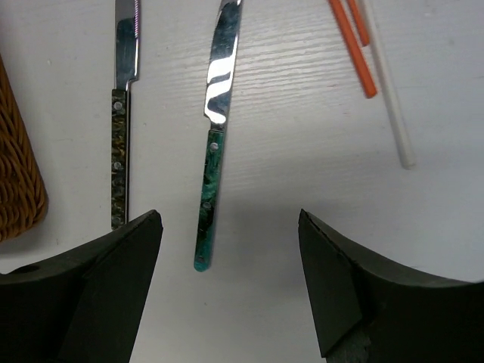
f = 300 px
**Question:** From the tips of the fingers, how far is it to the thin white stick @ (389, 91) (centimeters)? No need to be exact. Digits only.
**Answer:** 14

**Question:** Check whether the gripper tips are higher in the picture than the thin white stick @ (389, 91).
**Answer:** no

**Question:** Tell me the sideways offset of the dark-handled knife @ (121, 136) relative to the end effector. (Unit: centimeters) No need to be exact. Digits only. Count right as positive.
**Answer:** -9

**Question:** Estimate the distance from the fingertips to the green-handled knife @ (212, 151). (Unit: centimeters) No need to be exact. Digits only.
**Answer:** 8

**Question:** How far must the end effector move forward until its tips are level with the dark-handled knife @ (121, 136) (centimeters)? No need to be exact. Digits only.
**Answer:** 9

